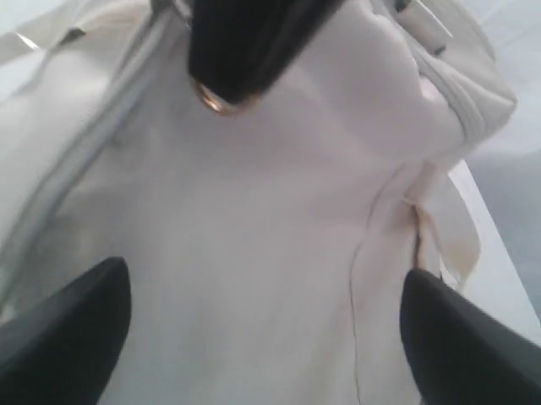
the bag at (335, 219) horizontal side vs hand: right
the bag ahead of fingertips along the tool axis (inches): 7.3
